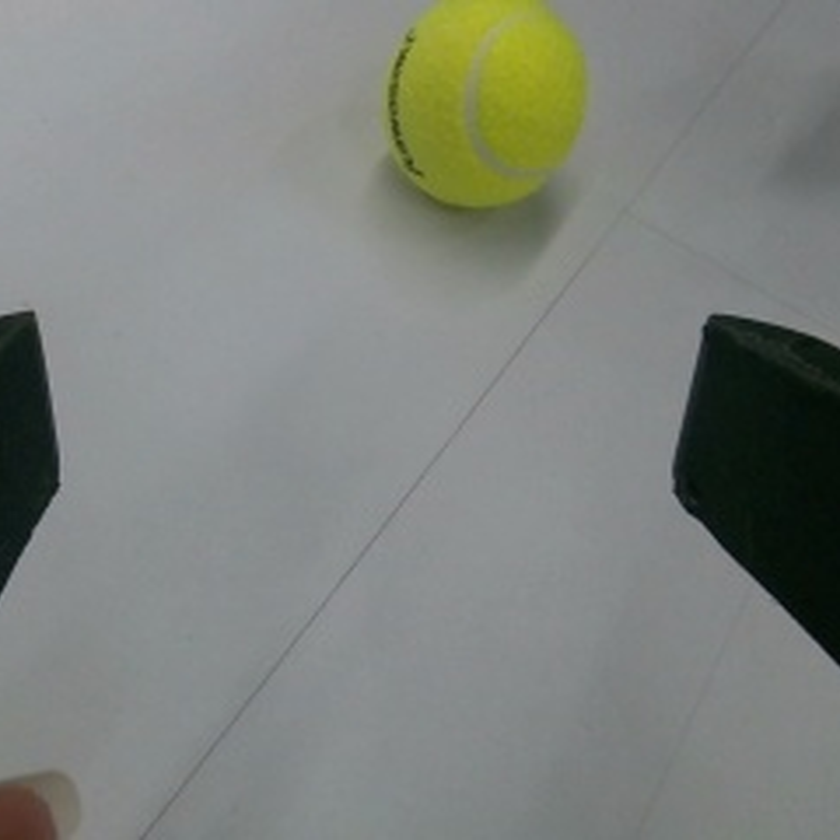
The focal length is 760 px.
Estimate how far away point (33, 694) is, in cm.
18.2
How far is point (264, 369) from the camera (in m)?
0.233
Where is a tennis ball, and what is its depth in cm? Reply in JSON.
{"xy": [484, 92], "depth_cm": 22.2}
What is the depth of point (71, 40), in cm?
30.0
